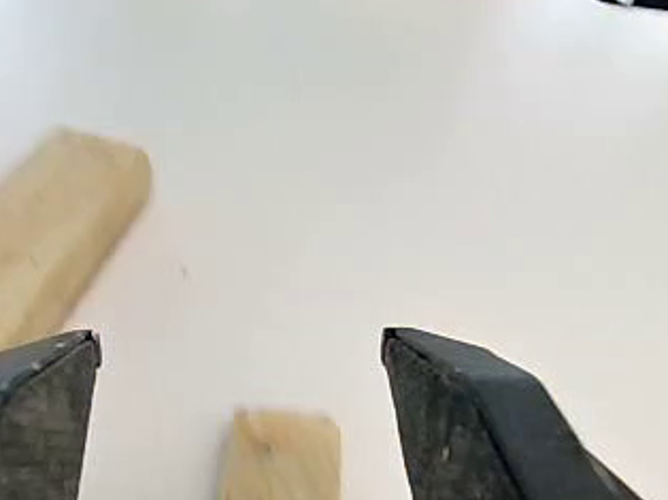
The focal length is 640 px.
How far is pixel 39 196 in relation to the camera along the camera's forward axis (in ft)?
0.58

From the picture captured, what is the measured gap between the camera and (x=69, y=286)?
0.538 feet

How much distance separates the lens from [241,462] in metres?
0.13

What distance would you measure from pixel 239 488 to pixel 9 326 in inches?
2.55

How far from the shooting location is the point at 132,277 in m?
0.19

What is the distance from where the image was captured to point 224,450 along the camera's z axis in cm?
14.2

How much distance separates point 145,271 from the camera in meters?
0.19

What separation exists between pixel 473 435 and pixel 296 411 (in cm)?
8.9

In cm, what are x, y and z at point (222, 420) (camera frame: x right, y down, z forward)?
(-2.6, 4.1, 15.0)

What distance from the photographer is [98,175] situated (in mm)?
190

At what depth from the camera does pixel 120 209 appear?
191 mm

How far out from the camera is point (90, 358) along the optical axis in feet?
0.31

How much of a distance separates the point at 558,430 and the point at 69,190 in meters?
0.15

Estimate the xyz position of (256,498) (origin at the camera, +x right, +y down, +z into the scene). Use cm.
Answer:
(-1.5, 5.0, 12.6)

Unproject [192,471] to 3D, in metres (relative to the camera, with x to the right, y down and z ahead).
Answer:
(-0.031, 0.049, 0.136)
